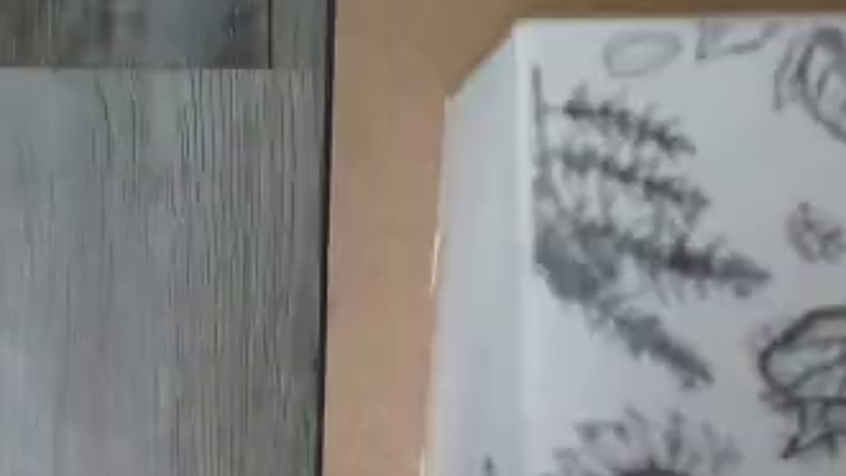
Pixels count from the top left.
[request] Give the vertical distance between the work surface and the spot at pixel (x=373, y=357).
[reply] roughly 0.0 in
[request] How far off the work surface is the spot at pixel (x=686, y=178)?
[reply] roughly 7.2 in
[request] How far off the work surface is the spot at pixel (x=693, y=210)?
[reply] roughly 7.2 in
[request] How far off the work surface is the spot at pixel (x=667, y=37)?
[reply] roughly 7.1 in
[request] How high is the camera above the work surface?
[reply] roughly 11.4 in
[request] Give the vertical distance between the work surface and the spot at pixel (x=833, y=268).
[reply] roughly 7.2 in
